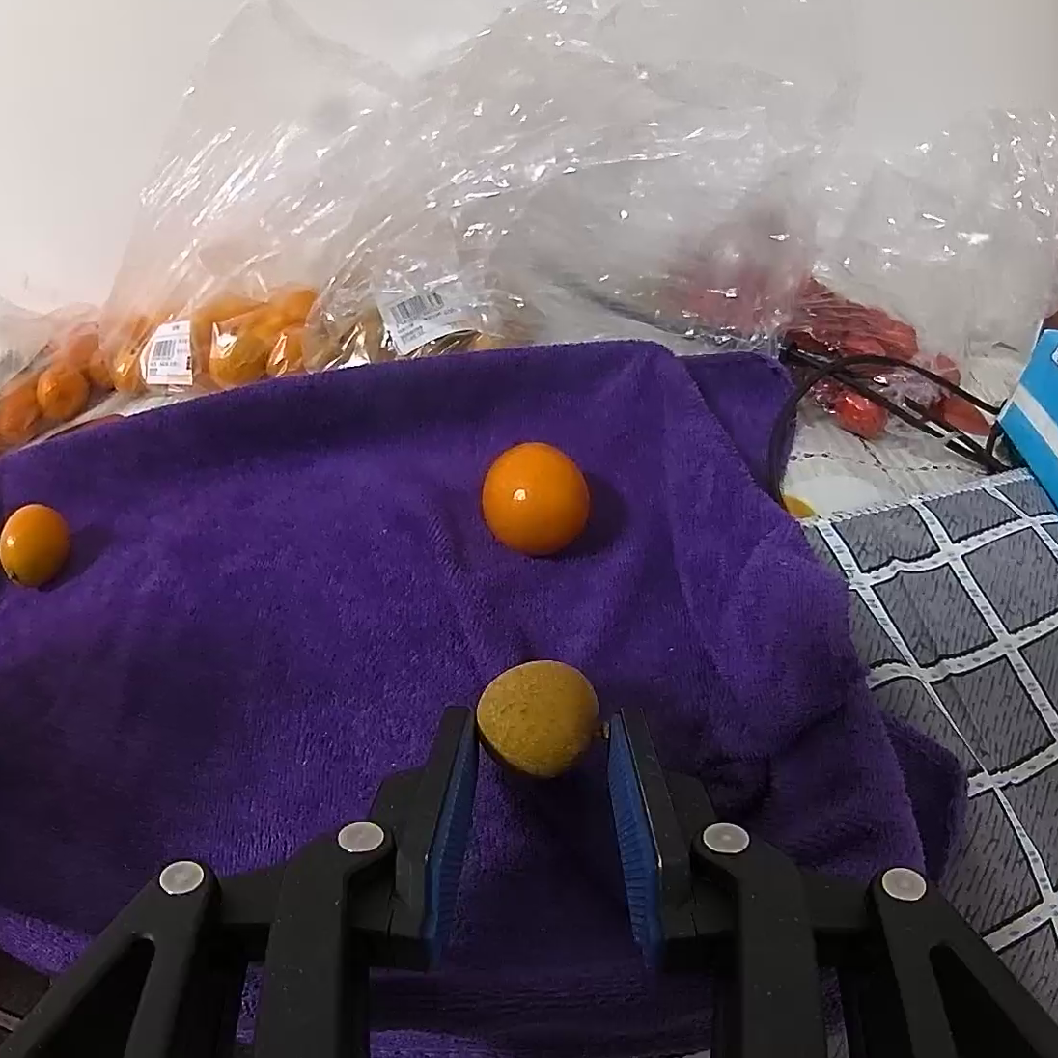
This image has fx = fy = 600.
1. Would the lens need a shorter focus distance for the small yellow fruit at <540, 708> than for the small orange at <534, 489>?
yes
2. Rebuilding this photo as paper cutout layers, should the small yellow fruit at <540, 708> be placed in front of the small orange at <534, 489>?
yes
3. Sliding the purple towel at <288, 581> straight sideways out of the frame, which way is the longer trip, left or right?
right
